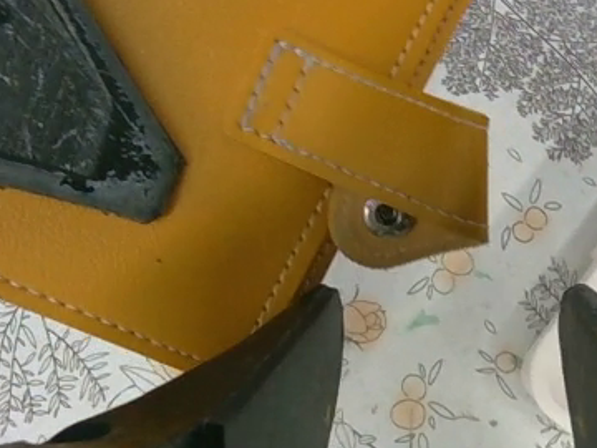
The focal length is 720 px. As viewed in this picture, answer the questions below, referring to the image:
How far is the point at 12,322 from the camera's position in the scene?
285 mm

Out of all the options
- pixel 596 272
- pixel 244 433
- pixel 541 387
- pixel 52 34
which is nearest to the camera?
pixel 244 433

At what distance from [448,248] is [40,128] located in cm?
6.9

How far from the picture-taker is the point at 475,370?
266mm

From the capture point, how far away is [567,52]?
0.292m

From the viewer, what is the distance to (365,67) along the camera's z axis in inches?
5.22

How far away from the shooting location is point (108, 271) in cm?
13.0

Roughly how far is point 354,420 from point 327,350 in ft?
0.453

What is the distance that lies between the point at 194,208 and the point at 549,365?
0.533 feet

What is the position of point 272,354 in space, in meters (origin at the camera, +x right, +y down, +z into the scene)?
(-0.003, 0.019, 0.107)

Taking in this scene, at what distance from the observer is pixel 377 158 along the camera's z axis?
12.6 cm

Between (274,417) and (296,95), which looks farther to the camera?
(296,95)

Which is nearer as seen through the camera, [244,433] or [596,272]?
[244,433]

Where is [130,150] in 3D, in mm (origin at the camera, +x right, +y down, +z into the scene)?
(-26, -12, 122)

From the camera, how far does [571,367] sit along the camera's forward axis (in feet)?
0.434

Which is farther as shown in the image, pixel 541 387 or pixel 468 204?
pixel 541 387

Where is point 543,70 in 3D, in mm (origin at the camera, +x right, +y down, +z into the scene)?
(103, -66, 291)

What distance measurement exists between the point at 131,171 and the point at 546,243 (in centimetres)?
19.7

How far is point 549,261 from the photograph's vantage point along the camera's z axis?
273mm

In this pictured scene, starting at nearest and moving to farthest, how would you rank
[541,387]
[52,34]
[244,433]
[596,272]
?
[244,433] < [52,34] < [596,272] < [541,387]

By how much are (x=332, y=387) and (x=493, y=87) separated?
0.188 m

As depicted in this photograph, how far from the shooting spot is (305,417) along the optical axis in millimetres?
120

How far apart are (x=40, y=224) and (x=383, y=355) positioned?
169 millimetres
